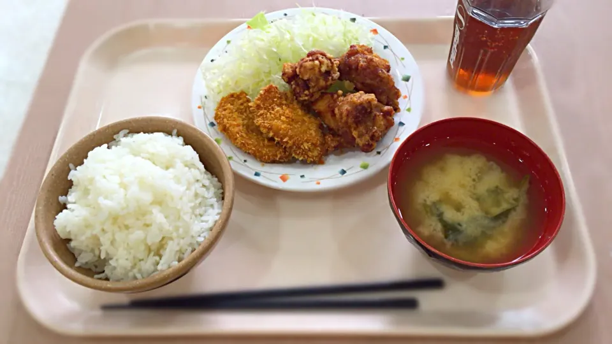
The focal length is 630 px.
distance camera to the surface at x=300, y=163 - 474 mm
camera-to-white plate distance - 470 mm
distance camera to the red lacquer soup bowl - 442 mm
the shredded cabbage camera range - 522 mm
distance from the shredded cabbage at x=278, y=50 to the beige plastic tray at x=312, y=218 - 150 mm
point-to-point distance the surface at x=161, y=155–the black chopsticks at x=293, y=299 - 133 mm
